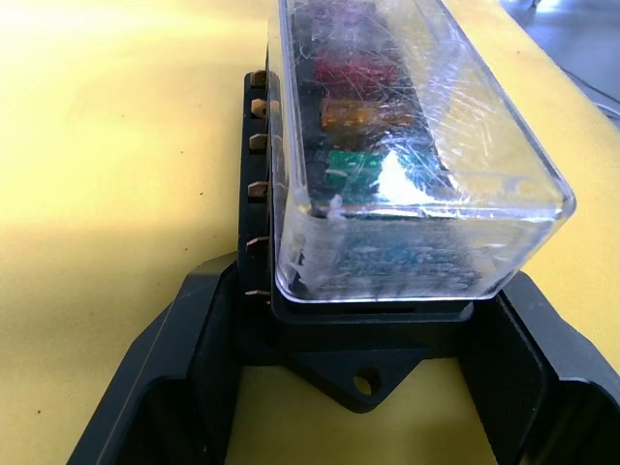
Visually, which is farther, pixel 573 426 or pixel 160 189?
pixel 160 189

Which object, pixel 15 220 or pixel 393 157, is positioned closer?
pixel 393 157

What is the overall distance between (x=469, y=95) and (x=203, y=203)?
0.075 m

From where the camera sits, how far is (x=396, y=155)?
6.4cm

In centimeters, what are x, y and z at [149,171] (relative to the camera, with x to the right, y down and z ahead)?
(-5.0, -1.8, 11.9)

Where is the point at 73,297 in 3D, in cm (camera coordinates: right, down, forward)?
(-5.7, 1.6, 9.1)

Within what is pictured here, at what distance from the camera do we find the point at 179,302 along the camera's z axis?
0.069 meters

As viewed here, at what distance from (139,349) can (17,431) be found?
3.6cm

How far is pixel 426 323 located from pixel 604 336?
0.057m

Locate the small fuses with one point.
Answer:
[354, 170]

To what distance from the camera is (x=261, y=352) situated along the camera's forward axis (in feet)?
0.246

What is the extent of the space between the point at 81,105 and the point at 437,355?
144 mm

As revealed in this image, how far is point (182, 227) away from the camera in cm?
10.7

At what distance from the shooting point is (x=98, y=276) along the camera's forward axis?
0.096 m

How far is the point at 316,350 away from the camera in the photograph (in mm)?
75

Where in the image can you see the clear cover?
(408, 145)

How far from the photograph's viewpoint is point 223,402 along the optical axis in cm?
6.9

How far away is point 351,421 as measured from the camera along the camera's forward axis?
81mm

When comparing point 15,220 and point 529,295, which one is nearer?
point 529,295
